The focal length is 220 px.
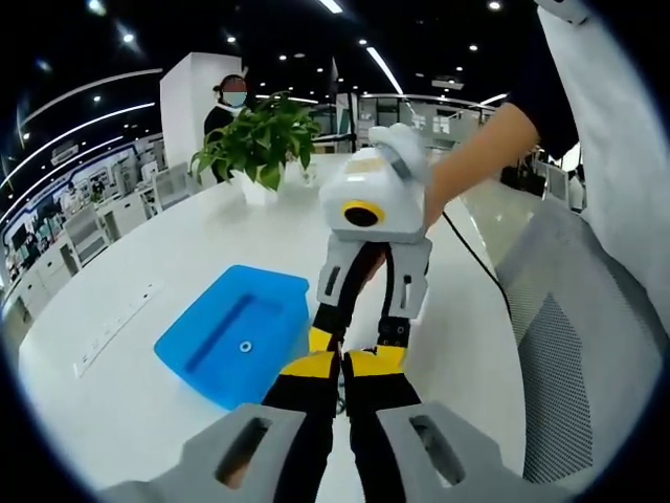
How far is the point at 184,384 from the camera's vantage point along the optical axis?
0.560 feet

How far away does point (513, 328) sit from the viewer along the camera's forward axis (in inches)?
8.86

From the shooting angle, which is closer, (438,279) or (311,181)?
(438,279)

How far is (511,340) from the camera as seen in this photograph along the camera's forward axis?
19.8cm

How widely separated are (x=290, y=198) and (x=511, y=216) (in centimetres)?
356.5

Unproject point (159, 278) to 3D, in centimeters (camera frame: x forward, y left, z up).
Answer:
(34.0, 36.8, -5.4)

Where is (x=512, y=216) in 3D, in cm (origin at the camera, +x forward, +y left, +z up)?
(271.1, -276.8, 57.0)

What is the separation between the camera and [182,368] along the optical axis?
0.180 metres

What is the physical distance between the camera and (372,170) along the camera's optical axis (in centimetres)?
13.0

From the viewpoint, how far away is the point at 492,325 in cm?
22.4

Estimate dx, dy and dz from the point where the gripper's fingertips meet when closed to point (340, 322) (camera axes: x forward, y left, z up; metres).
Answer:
(0.054, 0.002, 0.003)

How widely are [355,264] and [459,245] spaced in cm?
30.7

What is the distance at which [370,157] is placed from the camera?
138 millimetres

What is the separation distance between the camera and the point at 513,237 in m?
2.181

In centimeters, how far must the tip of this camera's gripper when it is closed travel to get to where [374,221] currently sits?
8.6

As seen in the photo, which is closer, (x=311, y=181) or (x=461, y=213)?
(x=461, y=213)

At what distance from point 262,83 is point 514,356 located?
5526 millimetres

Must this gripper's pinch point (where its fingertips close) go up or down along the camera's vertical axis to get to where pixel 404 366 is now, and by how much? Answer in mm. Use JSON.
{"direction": "down", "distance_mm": 59}

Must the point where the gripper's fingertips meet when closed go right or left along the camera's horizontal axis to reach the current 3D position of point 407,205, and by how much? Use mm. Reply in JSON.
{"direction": "right", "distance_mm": 41}

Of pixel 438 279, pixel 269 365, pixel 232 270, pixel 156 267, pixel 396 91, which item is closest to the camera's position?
pixel 269 365

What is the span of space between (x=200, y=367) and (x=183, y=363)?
0.022 m

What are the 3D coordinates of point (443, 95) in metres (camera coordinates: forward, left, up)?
(4.214, -2.698, 4.053)

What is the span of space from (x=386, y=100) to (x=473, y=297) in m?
5.956

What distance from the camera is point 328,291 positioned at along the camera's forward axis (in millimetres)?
183

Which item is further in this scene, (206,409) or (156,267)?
(156,267)

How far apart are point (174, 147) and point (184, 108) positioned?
25.82 inches

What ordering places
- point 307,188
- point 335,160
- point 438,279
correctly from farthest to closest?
point 335,160 → point 307,188 → point 438,279
